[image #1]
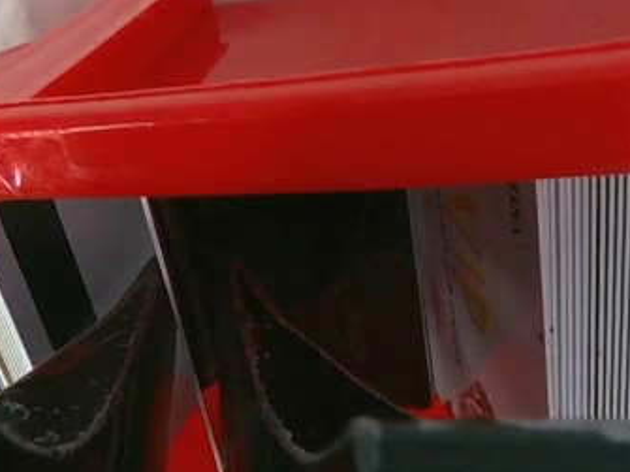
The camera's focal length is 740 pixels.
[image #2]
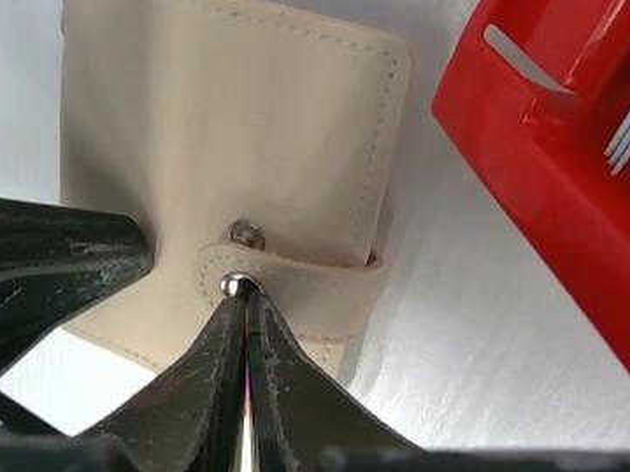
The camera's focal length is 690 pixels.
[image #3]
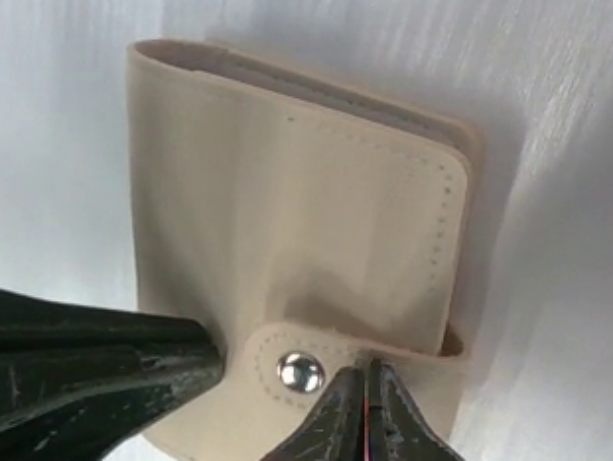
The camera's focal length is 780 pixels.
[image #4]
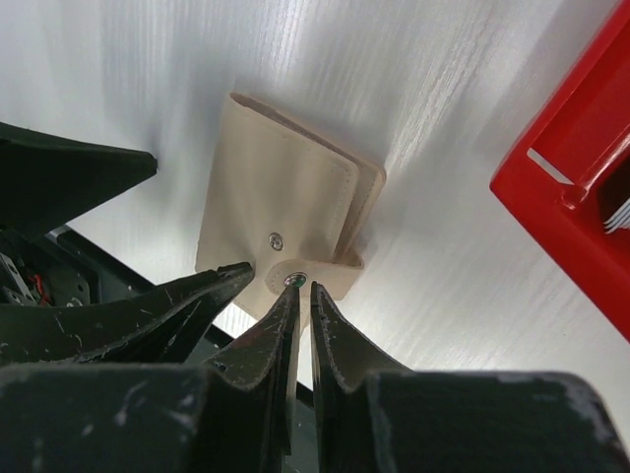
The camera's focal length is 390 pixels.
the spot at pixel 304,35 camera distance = 6.1 in
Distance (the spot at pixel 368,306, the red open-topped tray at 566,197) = 4.5 in
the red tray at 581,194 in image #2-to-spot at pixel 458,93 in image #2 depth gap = 1.0 in
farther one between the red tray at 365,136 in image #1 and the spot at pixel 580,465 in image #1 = the red tray at 365,136 in image #1
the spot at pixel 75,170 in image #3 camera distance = 8.3 in
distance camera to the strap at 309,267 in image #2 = 5.8 in
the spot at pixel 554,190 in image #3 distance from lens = 5.4 in
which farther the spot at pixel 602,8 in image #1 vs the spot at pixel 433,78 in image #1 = the spot at pixel 602,8 in image #1
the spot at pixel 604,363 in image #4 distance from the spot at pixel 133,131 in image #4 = 10.2 in
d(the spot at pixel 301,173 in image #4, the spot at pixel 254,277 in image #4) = 2.5 in
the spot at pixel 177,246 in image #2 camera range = 6.4 in
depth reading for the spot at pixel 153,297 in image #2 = 6.9 in
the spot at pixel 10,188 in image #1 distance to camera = 2.9 in
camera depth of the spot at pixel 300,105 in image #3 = 5.7 in
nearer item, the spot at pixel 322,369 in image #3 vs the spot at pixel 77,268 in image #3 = the spot at pixel 322,369 in image #3
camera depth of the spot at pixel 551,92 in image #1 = 2.5 in
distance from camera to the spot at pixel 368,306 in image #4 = 7.7 in
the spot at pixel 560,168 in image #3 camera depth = 5.4 in
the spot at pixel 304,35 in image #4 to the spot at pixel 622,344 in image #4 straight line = 6.8 in
